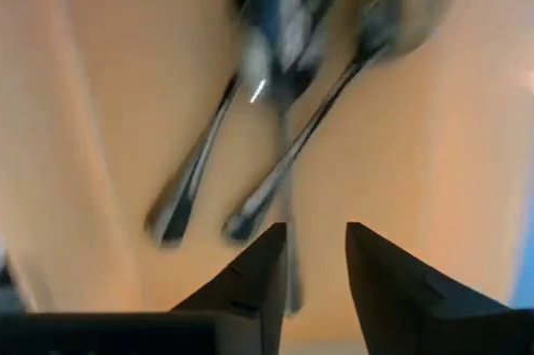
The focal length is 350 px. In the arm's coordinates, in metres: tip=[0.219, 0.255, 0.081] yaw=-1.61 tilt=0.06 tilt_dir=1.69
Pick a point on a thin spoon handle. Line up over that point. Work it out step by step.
Thin spoon handle: at (168, 227)
Where the gripper would land: (320, 169)
Error right in the image: about -0.079 m
Error up in the image: about -0.031 m
Image right, in the arm's axes = (cos(yaw), sin(yaw)) = (cos(-1.61), sin(-1.61)) = (-0.039, -0.999)
Image up, in the arm's axes = (-sin(yaw), cos(yaw)) = (0.999, -0.039)
Move = error right * image right + error up * image up = -0.079 * (-0.039, -0.999) + (-0.031) * (0.999, -0.039) = (-0.028, 0.080) m
New position = tip + move = (0.219, 0.255) + (-0.028, 0.080) = (0.191, 0.335) m
Length of the move = sqrt((-0.028)^2 + 0.080^2) = 0.085 m
Lined up before moving (within 0.02 m)? 0.085 >= 0.02, so no
